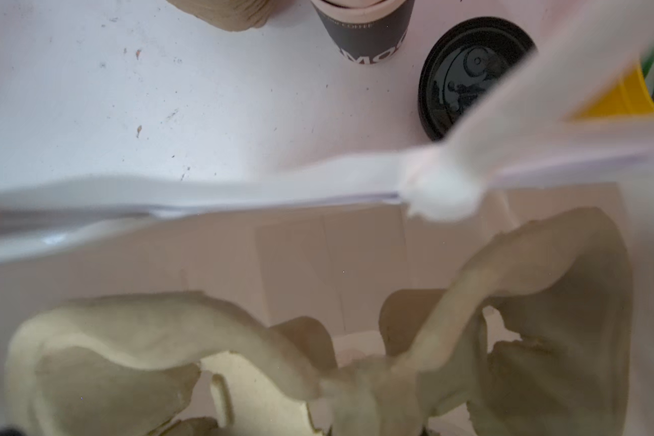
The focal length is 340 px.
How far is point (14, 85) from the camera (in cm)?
32.2
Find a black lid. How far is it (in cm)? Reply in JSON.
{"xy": [479, 49], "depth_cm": 27.2}
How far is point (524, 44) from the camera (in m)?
0.266
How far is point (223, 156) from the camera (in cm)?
31.6
